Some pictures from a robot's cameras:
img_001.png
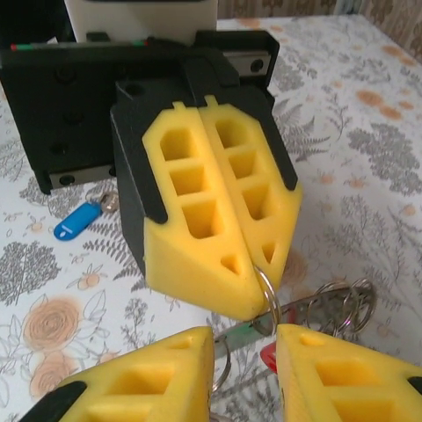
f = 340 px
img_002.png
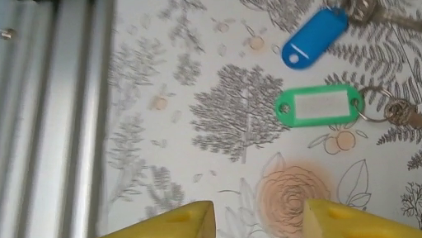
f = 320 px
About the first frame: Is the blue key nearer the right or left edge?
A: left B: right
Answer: A
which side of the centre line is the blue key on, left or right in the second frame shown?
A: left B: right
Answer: B
